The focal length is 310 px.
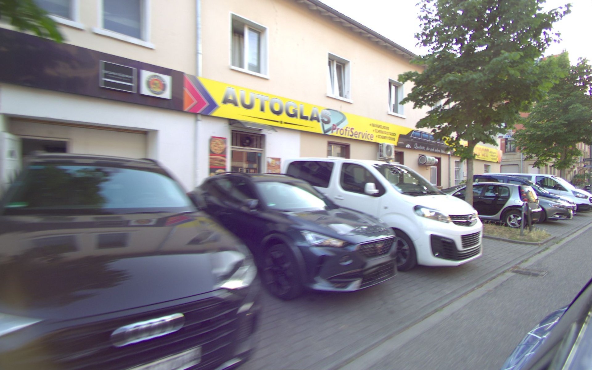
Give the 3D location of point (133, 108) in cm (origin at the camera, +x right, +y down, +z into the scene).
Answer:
(-401, -176, 774)

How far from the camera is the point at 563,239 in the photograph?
846cm

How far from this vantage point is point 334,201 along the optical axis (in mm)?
5304

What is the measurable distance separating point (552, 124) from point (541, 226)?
11.6 m

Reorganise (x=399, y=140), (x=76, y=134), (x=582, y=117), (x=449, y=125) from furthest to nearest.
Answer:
(x=582, y=117), (x=399, y=140), (x=449, y=125), (x=76, y=134)

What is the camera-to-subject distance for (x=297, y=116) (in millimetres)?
11015

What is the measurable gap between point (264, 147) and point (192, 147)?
8.45 ft

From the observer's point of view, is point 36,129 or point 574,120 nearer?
point 36,129

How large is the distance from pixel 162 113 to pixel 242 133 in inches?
104

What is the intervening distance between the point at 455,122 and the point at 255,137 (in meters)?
6.37

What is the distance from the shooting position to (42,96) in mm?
6586

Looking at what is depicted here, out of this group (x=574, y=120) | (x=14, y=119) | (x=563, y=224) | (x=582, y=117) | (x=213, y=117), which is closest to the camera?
(x=14, y=119)

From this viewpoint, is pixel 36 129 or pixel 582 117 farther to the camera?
pixel 582 117

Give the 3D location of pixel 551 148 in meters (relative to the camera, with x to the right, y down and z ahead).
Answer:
(16.23, -2.00, 19.14)

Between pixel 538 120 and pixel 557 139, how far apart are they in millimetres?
1635

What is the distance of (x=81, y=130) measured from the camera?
768cm

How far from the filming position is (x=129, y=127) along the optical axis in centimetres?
798

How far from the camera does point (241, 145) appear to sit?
10.0m

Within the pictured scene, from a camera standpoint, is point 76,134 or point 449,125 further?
point 449,125

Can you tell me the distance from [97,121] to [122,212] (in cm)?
570

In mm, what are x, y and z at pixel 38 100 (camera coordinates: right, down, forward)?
(-5415, -1668, 6543)

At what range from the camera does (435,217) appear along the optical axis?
4819 millimetres

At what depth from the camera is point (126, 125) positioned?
763 centimetres
